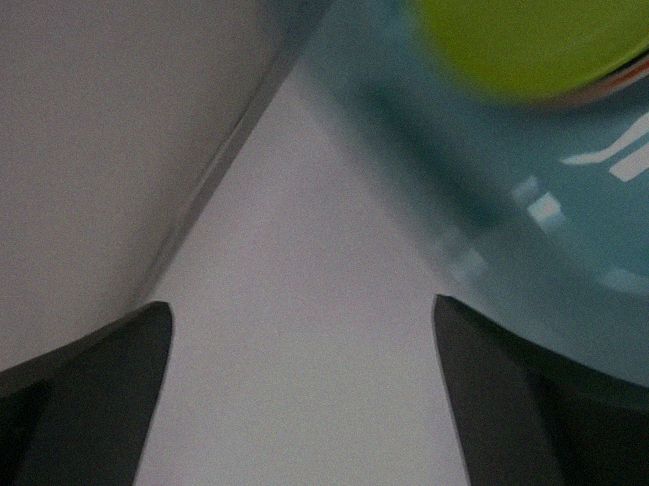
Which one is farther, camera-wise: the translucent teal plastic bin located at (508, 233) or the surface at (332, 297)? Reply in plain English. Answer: Farther: the surface at (332, 297)
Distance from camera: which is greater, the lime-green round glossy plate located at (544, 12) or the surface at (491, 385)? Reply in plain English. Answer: The lime-green round glossy plate located at (544, 12), it's more distant.
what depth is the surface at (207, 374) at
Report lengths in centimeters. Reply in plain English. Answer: Around 54.2cm.
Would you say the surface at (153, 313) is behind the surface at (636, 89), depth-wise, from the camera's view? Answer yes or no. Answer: no
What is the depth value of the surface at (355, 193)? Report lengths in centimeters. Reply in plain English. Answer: Its depth is about 38.5cm.
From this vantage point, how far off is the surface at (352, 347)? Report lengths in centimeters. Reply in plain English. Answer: 39.6cm, roughly.
